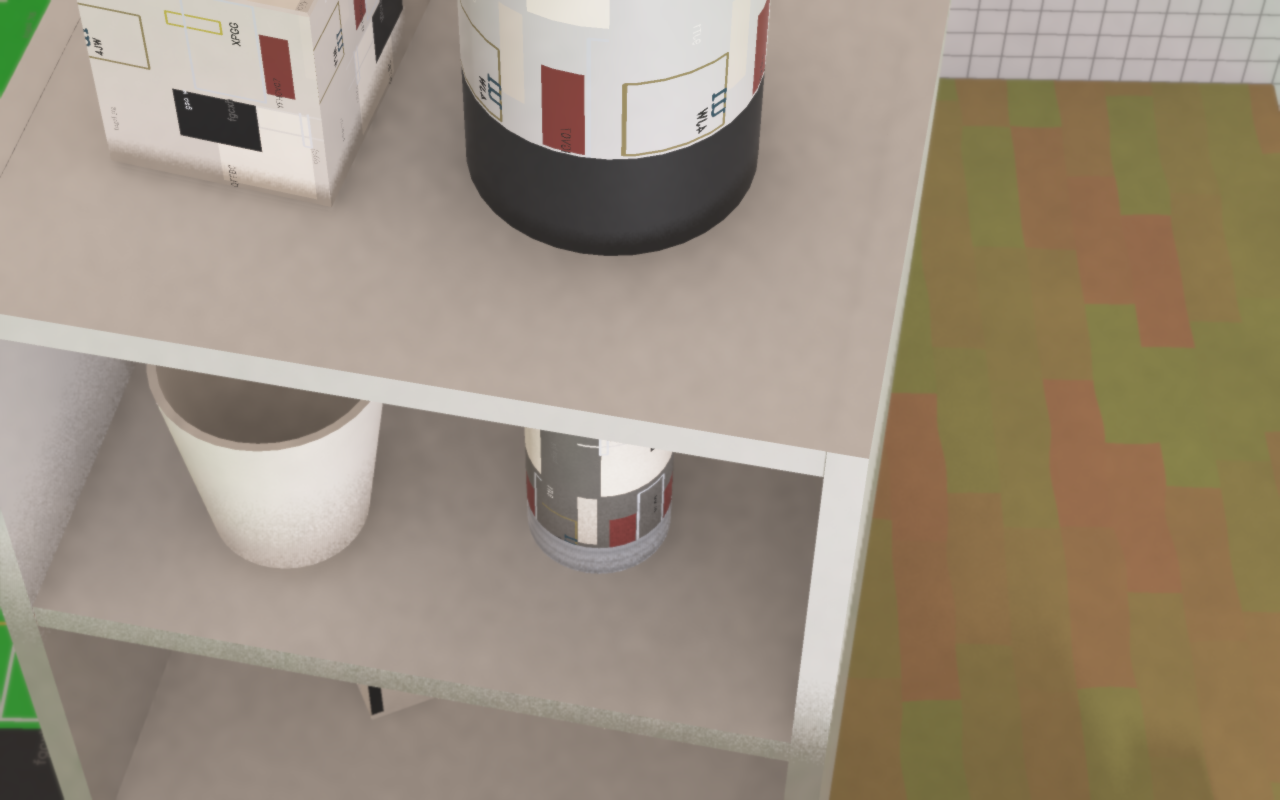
Q1. At what distance from the camera does the spot at pixel <429, 100> appear?
A1. 75.2cm

Q2. Estimate the camera's range to the spot at pixel <546, 771>.
A2. 95.7cm

Q3. How far from the camera would you say the spot at pixel <0, 89> is?
A3. 277.8cm

Q4. Estimate the distance from the camera to the spot at pixel <34, 358>.
A4. 78.1cm

Q5. Based on this photo, what's the distance between the spot at pixel <840, 42> and the spot at pixel <623, 204>?
A5. 11.5cm

